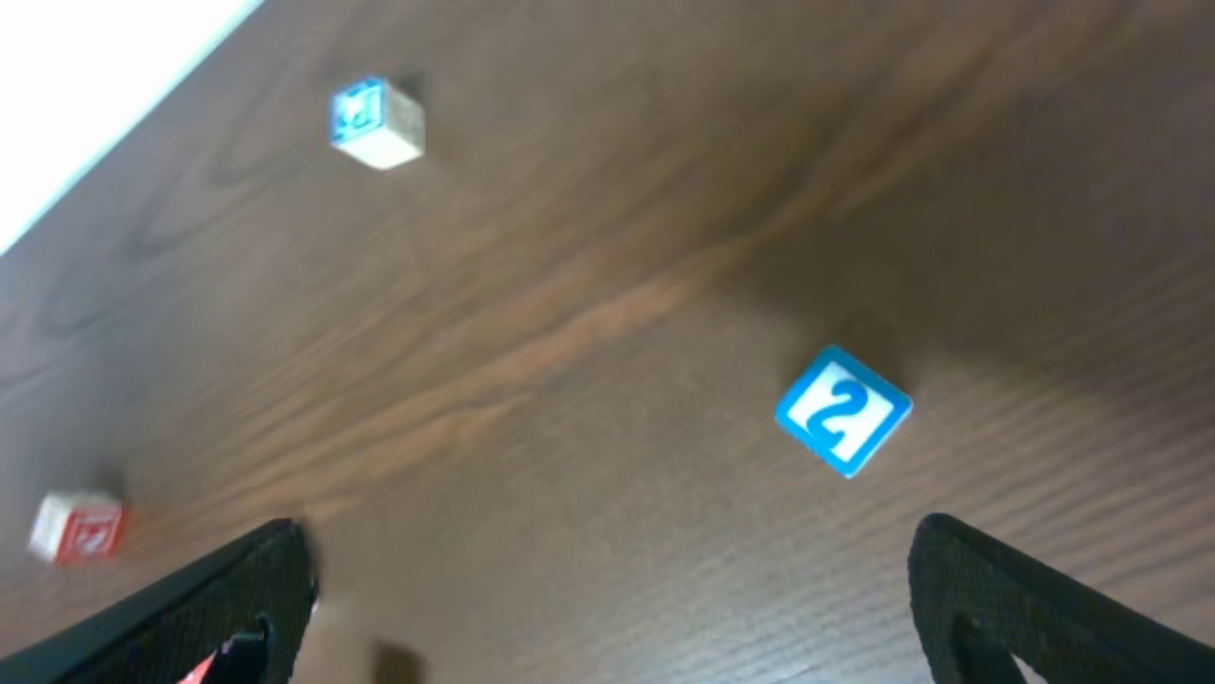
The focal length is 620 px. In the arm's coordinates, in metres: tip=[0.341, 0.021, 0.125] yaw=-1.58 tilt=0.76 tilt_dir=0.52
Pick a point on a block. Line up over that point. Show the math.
Block: pixel (841, 409)
Going straight down, the gripper lands at: (771, 512)
Error right in the picture ≈ 0.028 m
Error up in the picture ≈ 0.032 m
Picture right, in the arm's axes = (cos(yaw), sin(yaw)) = (cos(-1.58), sin(-1.58)) = (-0.009, -1.000)
Picture up, in the arm's axes = (-sin(yaw), cos(yaw)) = (1.000, -0.009)
Move = error right * picture right + error up * picture up = 0.028 * (-0.009, -1.000) + 0.032 * (1.000, -0.009) = (0.032, -0.028) m
Goal = tip + move = (0.341, 0.021) + (0.032, -0.028) = (0.373, -0.007) m
Length of the move = sqrt(0.032^2 + (-0.028)^2) = 0.043 m
Lined up before moving (within 0.02 m)? 0.043 >= 0.02, so no
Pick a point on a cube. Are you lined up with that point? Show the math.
Cube: pixel (78, 523)
Going straight down, the gripper lands at: (771, 512)
Error right in the picture ≈ -0.388 m
Error up in the picture ≈ -0.019 m
Picture right, in the arm's axes = (cos(yaw), sin(yaw)) = (cos(-1.58), sin(-1.58)) = (-0.009, -1.000)
Picture up, in the arm's axes = (-sin(yaw), cos(yaw)) = (1.000, -0.009)
Move = error right * picture right + error up * picture up = -0.388 * (-0.009, -1.000) + (-0.019) * (1.000, -0.009) = (-0.016, 0.388) m
Goal = tip + move = (0.341, 0.021) + (-0.016, 0.388) = (0.325, 0.409) m
Length of the move = sqrt((-0.016)^2 + 0.388^2) = 0.388 m
Lined up (within 0.02 m)? 0.388 >= 0.02, so no
